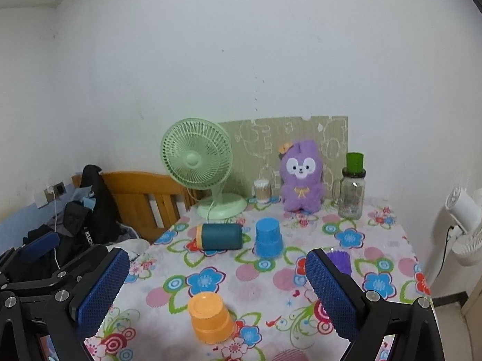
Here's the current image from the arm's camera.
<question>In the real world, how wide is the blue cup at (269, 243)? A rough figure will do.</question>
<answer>60 millimetres</answer>
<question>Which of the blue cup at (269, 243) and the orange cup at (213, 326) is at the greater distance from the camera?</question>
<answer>the blue cup</answer>
